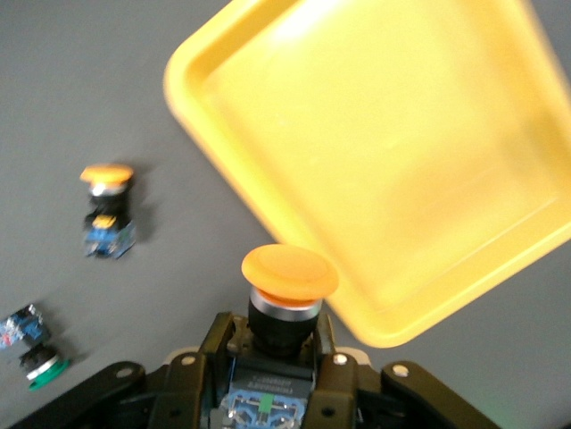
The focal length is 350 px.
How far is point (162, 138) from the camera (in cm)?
31.6
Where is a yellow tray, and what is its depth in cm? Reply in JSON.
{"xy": [391, 134], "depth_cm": 31.5}
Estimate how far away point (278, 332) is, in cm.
13.7
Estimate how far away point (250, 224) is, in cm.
33.9
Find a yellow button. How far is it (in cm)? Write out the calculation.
Pixel: (290, 273)
Edges: (244, 274), (336, 274)
Size in pixels = 336 - 244 = 92 px
True size ~ 3.8 cm
Depth = focal length * true size / size in pixels = 350 * 3.8 / 92 = 14.5 cm
